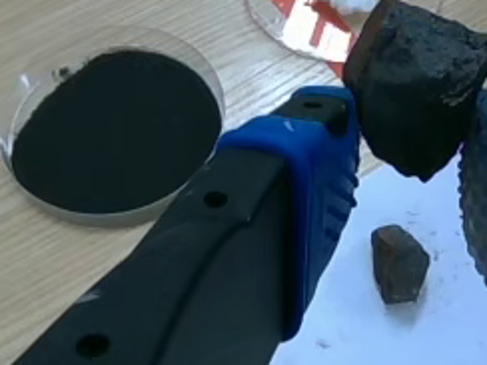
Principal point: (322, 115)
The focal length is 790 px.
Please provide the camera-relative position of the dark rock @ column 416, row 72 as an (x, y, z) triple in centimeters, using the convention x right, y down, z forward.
(1.6, -0.7, 13.4)
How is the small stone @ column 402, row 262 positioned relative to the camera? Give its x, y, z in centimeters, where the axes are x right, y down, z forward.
(2.7, 5.0, 26.7)
